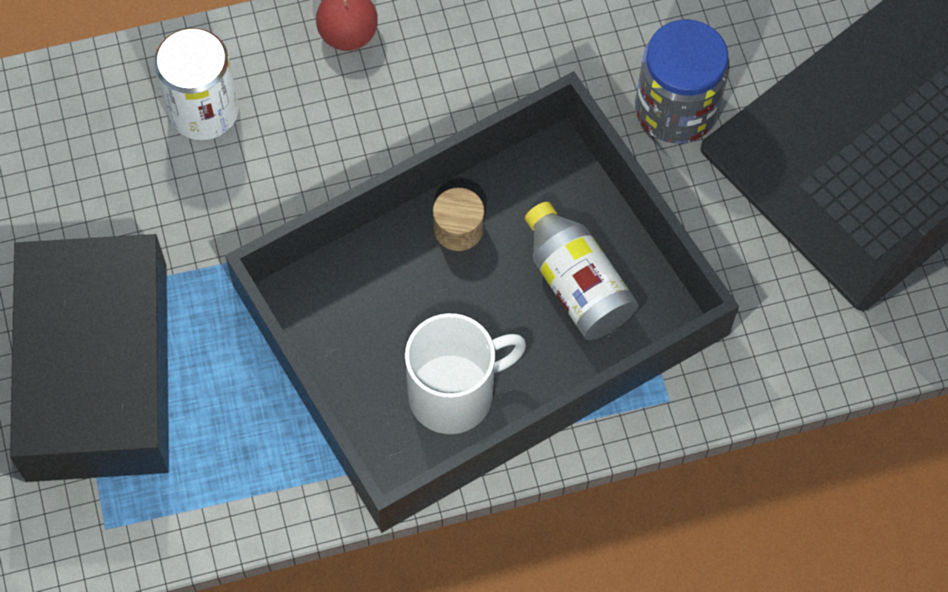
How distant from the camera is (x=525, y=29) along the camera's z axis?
214.6 cm

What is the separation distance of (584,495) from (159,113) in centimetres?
87.8

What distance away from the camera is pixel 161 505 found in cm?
193.9

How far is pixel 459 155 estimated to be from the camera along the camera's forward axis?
2035 mm

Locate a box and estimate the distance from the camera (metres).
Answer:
(89, 358), 1.914 metres

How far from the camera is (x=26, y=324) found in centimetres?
192.7

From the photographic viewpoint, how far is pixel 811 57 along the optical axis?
2.123 m

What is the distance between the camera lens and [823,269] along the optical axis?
2029mm

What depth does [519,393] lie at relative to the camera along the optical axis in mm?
1983

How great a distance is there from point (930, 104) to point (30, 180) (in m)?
0.935

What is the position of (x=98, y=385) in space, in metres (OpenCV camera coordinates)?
(-0.354, 0.084, 1.904)

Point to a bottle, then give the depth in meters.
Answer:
(579, 273), 1.967 meters

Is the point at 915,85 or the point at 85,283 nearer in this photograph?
the point at 85,283

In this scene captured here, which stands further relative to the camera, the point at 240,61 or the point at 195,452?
the point at 240,61

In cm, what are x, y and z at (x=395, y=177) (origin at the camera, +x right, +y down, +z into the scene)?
(-7.8, -11.8, 199.6)

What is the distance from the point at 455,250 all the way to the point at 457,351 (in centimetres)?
11.8

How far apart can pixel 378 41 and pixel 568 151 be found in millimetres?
239

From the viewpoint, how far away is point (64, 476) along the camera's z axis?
76.33 inches
